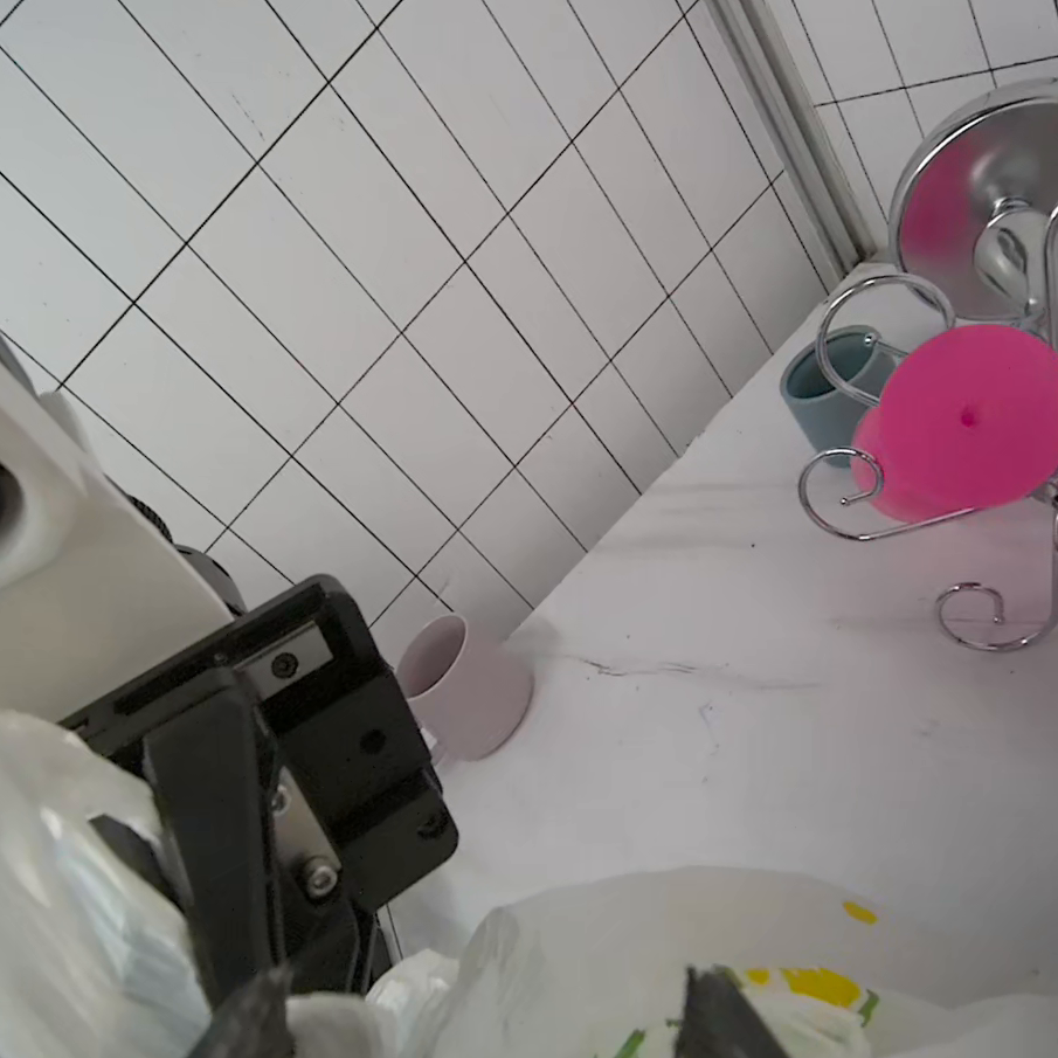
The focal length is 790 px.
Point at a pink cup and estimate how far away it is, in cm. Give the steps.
Pixel: (968, 420)
Edge pixels: (941, 332), (983, 509)
Size in pixels = √((983 - 941)² + (509 - 332)²) = 182 px
Real size ≈ 7.7 cm
Depth = focal length × real size / size in pixels = 790 × 7.7 / 182 = 33.4 cm
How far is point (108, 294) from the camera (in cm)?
60.7
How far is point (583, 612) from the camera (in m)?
0.741
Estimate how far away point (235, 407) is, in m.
0.671
